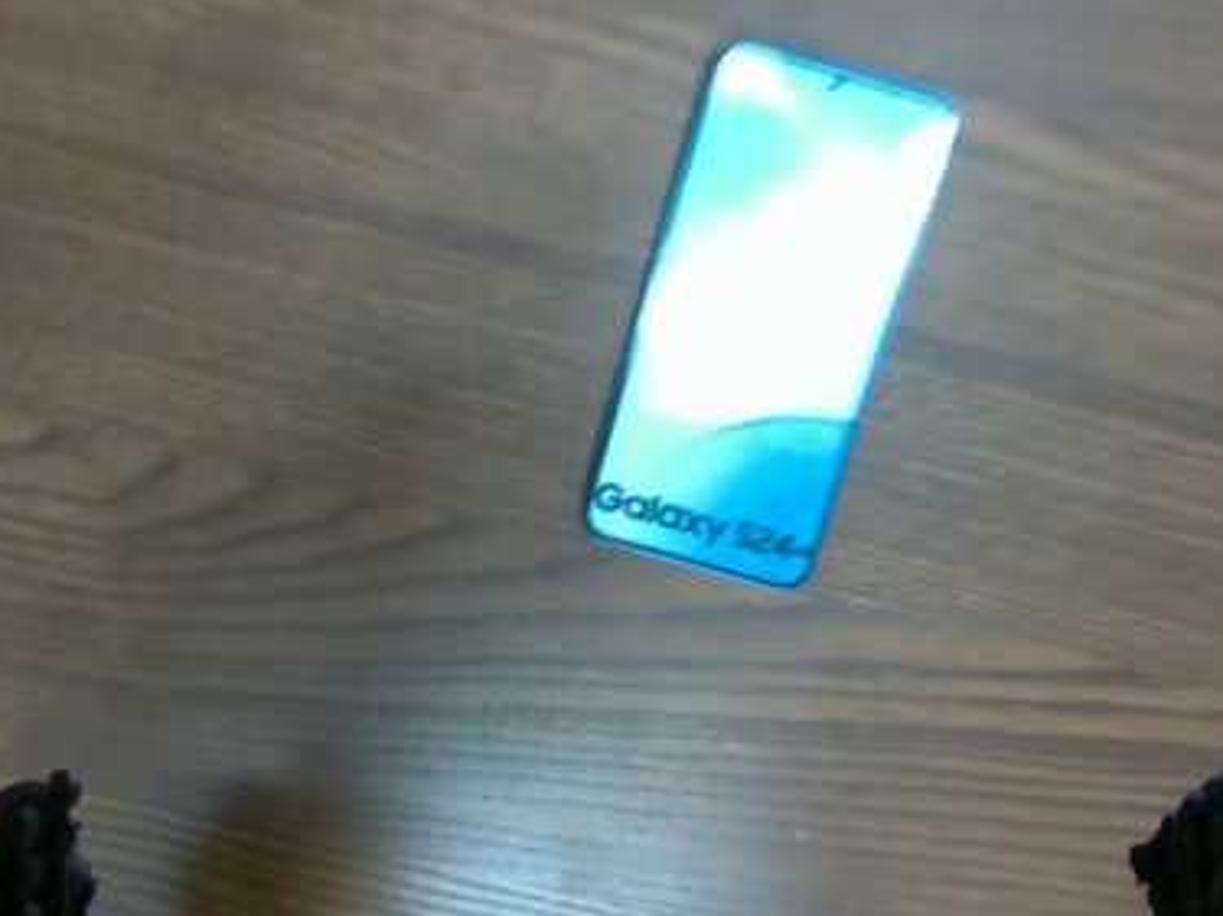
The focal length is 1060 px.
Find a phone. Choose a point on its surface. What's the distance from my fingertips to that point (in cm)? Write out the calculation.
Where the fingertips would meet: pixel (579, 846), depth ~ 9.5 cm
Phone: pixel (816, 161), depth ~ 32.2 cm
Forward = object depth - fingertip depth = 32.2 - 9.5 = 22.7 cm
Right of the fingertips ~ 7.0 cm
Down from the fingertips ~ -12.8 cm
Total distance = sqrt(forward**2 + right**2 + down**2) = sqrt(22.7**2 + 7.0**2 + (-12.8)**2) = 27.0 cm
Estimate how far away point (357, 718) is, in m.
0.352
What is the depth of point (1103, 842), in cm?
36.1
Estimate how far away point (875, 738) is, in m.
0.355
